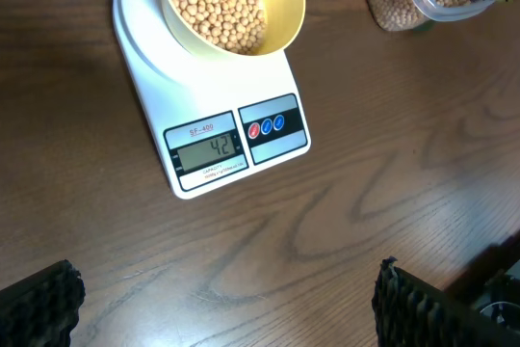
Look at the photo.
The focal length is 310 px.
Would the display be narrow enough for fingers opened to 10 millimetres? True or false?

false

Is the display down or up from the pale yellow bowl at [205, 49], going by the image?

down

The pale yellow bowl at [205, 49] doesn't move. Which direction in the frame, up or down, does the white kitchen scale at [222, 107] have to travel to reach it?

up

